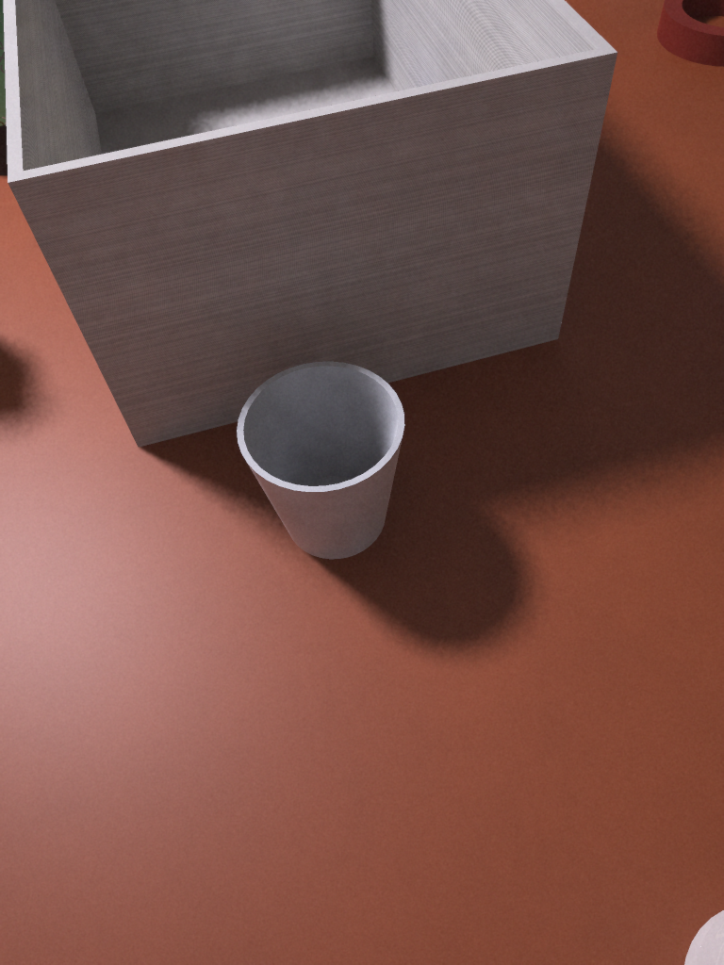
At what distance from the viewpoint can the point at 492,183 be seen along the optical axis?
0.36 m

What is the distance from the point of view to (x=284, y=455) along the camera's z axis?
1.258 ft

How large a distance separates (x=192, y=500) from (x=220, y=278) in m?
0.12

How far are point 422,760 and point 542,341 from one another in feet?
0.86

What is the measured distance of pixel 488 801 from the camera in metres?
0.32

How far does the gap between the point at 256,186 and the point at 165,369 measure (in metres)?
0.11

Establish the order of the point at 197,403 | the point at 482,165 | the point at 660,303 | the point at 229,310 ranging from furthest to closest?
the point at 660,303, the point at 197,403, the point at 229,310, the point at 482,165

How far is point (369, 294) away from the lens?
39.5cm

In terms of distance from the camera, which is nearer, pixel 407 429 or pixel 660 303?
pixel 407 429

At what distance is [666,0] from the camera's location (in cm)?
65.7

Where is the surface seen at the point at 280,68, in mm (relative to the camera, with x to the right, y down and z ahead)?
(-71, -360, 659)

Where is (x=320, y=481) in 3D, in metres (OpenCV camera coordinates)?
(-0.023, -0.001, 0.410)

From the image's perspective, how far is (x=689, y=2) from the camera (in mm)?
669

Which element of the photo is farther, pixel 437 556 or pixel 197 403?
pixel 197 403

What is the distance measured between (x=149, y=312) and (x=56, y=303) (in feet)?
0.61

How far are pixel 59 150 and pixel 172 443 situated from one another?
0.548 ft

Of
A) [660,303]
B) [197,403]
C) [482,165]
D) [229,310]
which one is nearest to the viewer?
[482,165]

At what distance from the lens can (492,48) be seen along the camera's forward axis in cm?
43.3

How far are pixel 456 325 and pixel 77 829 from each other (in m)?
0.31

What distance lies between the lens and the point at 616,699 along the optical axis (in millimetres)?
337

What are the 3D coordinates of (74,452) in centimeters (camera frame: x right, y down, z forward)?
(-16.5, -1.7, 43.7)

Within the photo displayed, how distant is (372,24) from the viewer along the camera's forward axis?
2.138ft

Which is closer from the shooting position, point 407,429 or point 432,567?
point 432,567
